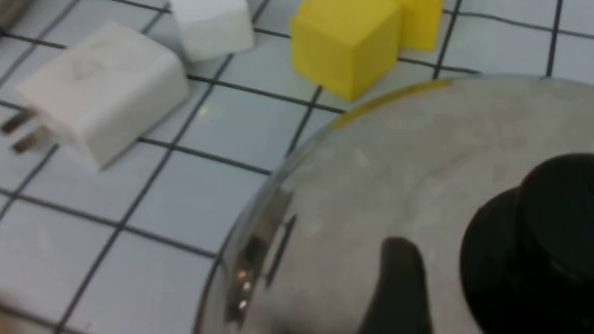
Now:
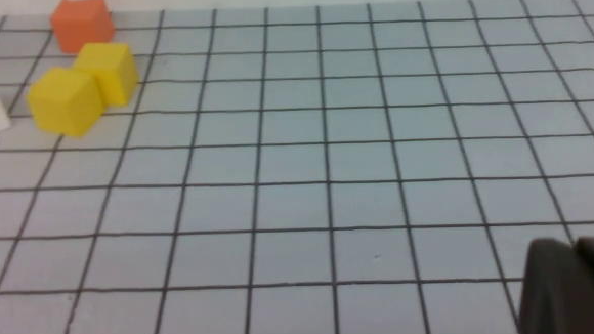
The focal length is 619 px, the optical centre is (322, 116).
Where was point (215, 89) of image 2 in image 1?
[573, 49]
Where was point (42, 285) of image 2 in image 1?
out of view
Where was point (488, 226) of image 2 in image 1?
out of view
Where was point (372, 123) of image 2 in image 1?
out of view
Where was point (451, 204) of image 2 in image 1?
out of view
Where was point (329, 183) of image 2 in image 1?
out of view
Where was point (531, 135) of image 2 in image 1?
out of view
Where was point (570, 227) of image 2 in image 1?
out of view
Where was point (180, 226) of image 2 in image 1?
hidden
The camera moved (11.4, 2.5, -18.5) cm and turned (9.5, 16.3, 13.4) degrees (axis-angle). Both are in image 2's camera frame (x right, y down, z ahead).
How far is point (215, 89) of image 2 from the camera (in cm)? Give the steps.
Same point in image 1: (573, 49)
Lens distortion: small
Without the rotation = (573, 49) rotated by (-9.5, -16.3, -13.4) degrees = (376, 120)
Disparity in x = 376 - 215 = 161 px
Pixels from centre = 376 - 322 = 54 px
Depth = (focal length * move right - pixels from centre * move ahead) / disparity = (619 * 11.4 - 54 * (-18.5)) / 161 = (7056.6 - (-999)) / 161 = 8055.6 / 161 = 50.0 cm
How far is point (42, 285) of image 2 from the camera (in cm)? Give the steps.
Same point in image 1: out of view, so can't triangulate
Depth ~ 36.1 cm
